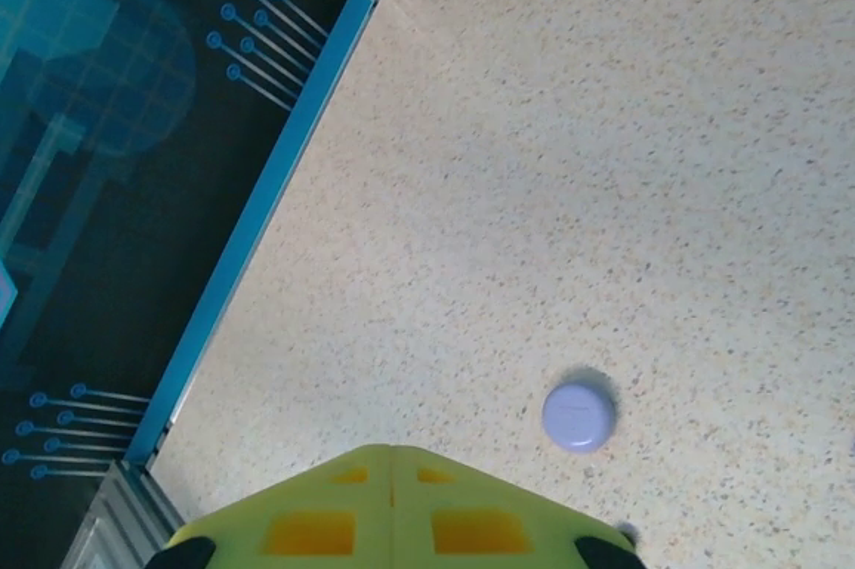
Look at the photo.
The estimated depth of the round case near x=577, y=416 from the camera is 40.1 cm.
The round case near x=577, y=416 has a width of 4.8 cm.
